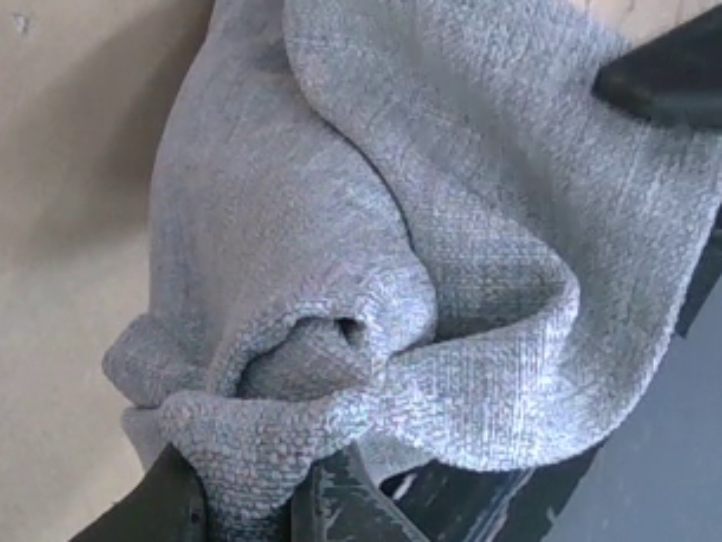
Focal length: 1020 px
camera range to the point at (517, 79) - 16.9cm
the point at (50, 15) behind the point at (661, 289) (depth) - 9.8cm
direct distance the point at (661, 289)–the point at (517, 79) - 4.2cm
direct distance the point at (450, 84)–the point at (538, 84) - 1.6cm
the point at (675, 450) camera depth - 62.1cm
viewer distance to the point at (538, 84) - 16.8cm
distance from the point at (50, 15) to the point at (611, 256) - 16.6cm
